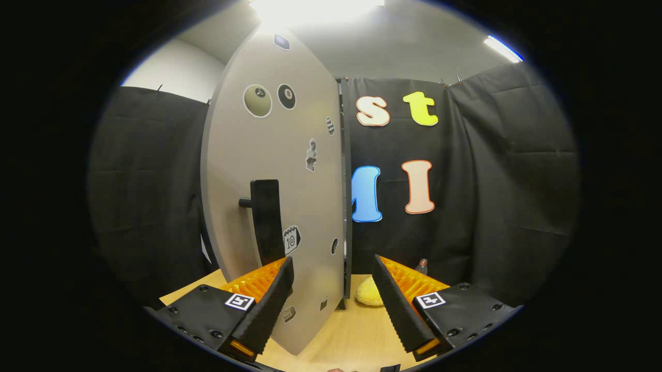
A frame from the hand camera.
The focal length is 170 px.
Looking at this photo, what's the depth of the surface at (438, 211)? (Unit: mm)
Around 731 mm.

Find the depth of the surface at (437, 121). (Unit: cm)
I'd estimate 71.2 cm.

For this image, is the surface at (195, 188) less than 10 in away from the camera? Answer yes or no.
no

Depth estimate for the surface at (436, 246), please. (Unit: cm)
73.5 cm.

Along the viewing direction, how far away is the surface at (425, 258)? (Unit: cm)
Approximately 75.0 cm.

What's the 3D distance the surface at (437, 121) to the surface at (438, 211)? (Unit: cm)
~54.5 cm

